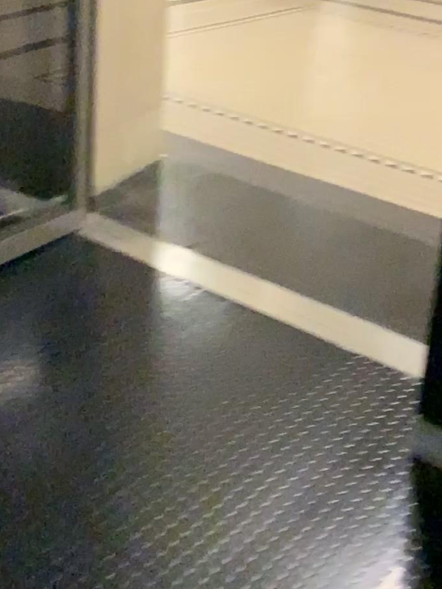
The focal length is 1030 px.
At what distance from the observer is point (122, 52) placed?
349 cm

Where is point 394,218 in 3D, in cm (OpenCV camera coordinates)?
(59, -26, 353)

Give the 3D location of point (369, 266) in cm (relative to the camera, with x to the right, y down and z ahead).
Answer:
(46, -9, 319)

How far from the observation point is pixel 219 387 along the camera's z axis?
8.48ft

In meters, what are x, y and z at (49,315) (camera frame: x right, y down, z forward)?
(-0.47, 0.05, 2.86)

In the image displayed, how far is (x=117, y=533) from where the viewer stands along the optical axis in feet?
7.01

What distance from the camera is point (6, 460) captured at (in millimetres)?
2325

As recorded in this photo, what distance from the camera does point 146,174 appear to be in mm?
3785

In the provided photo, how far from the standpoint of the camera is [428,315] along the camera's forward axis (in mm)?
2295

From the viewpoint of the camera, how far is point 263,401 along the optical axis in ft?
8.31

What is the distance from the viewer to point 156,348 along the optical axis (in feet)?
8.96

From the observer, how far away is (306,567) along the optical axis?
2073mm
